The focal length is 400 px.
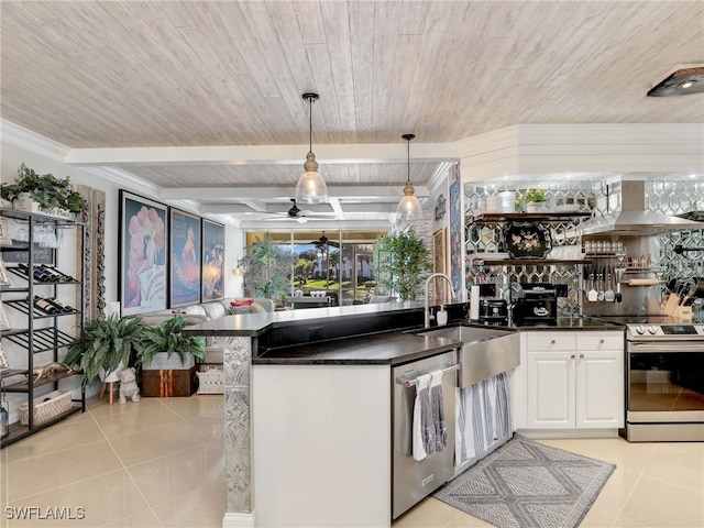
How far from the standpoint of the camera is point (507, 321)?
3.63 meters

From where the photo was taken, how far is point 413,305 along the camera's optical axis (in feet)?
11.3

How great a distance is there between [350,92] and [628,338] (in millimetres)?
2952

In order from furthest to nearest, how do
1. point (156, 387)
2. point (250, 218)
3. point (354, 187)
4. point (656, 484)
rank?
point (250, 218), point (354, 187), point (156, 387), point (656, 484)

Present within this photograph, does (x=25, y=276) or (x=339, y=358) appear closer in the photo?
(x=339, y=358)

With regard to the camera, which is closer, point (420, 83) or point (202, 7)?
point (202, 7)

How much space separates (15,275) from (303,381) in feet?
10.6

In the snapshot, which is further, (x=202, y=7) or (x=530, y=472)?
(x=530, y=472)

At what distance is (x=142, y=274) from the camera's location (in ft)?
18.1

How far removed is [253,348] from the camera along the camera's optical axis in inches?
82.3

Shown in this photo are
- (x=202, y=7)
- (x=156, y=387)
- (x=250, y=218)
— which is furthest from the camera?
(x=250, y=218)

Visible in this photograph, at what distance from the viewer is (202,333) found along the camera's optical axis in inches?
80.9

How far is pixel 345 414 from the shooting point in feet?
6.84

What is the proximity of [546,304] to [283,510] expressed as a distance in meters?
2.85

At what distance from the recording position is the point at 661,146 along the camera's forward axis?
360cm

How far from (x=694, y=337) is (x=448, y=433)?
7.49 ft

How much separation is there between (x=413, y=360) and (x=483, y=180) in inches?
93.6

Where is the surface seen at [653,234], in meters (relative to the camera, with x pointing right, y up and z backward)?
(2.91, 0.28, -3.84)

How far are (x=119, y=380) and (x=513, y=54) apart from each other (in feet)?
15.6

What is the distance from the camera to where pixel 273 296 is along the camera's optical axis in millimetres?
9688

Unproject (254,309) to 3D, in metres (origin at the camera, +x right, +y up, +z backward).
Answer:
(-1.64, -0.77, -6.72)

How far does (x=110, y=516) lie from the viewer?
2270 mm

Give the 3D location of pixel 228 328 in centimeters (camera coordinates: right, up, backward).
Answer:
(-65, -34, -208)
